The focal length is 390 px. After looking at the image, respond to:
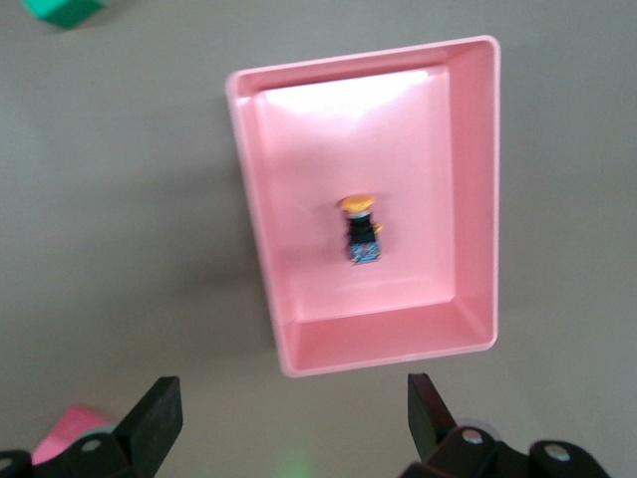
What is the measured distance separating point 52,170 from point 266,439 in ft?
1.55

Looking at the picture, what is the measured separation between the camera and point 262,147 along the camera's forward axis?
451mm

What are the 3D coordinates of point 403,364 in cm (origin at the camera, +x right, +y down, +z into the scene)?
(12.2, 18.2, 55.3)

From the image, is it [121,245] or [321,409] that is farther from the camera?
[321,409]

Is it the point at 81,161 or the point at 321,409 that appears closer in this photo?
the point at 81,161

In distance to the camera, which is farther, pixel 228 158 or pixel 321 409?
pixel 321 409

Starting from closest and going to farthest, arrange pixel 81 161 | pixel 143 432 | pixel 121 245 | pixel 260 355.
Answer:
pixel 143 432 → pixel 81 161 → pixel 121 245 → pixel 260 355

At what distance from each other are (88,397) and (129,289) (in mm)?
191

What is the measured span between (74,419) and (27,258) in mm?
238

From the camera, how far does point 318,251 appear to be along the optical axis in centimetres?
49.6

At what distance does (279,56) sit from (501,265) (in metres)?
0.38

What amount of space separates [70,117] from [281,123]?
239 mm

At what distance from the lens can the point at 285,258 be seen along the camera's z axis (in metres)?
0.50

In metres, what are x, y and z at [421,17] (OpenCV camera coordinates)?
(0.111, -0.239, 0.413)

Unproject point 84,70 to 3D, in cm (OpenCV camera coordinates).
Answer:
(-25.7, -18.5, 42.1)

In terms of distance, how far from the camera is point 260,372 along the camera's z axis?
549 millimetres

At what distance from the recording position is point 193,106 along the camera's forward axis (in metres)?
0.44

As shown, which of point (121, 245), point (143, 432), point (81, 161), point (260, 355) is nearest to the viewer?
point (143, 432)

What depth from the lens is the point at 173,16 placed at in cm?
40.7

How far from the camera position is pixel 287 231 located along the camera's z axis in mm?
486

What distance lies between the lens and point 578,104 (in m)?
0.45

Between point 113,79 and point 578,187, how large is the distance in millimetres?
567

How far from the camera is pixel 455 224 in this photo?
48.6 cm
